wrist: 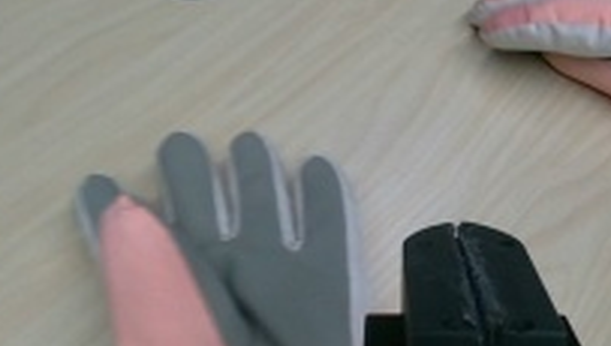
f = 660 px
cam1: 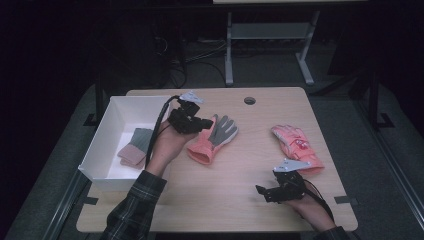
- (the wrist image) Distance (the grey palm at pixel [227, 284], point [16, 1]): 24.4 centimetres
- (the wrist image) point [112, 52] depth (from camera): 38.5 centimetres
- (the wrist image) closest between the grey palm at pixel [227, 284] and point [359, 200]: the grey palm at pixel [227, 284]
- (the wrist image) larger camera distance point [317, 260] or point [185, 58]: point [185, 58]
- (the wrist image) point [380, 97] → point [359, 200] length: 6.9 centimetres
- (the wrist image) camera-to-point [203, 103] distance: 36.3 centimetres
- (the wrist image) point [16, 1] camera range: 41.0 centimetres
